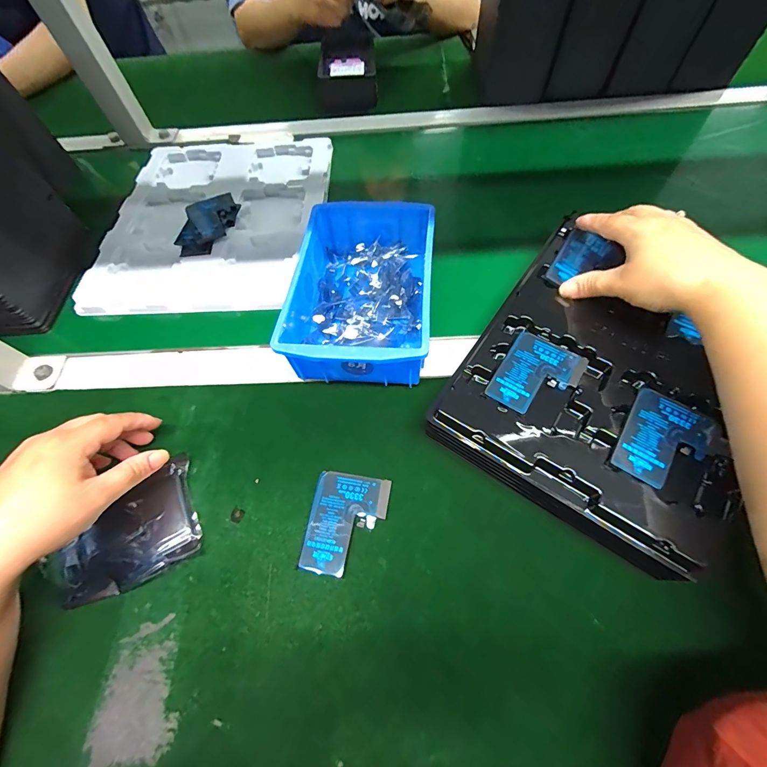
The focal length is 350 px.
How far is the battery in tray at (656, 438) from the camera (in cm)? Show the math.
Endpoints: (628, 414), (707, 454)
Real span ≈ 6.5 cm
Apparent span = √((707 − 628)² + (454 − 414)²) = 89 px
Distance from the camera = focal length × real span / apparent span = 350 × 6.5 / 89 = 25.6 cm
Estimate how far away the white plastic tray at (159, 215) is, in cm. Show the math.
Endpoints: (75, 312), (328, 138)
Real span ≈ 40.4 cm
Apparent span = √((328 − 75)² + (312 − 138)²) = 307 px
Distance from the camera = focal length × real span / apparent span = 350 × 40.4 / 307 = 46.1 cm
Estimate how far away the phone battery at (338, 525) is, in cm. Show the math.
Endpoints: (358, 475), (333, 577)
Real span ≈ 8.4 cm
Apparent span = √((358 − 333)² + (577 − 475)²) = 105 px
Distance from the camera = focal length × real span / apparent span = 350 × 8.4 / 105 = 28.0 cm
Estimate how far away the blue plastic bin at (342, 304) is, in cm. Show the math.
Endpoints: (352, 202), (352, 381)
Real span ≈ 18.1 cm
Apparent span = 381 − 202 = 179 px
Distance from the camera = focal length × real span / apparent span = 350 × 18.1 / 179 = 35.4 cm
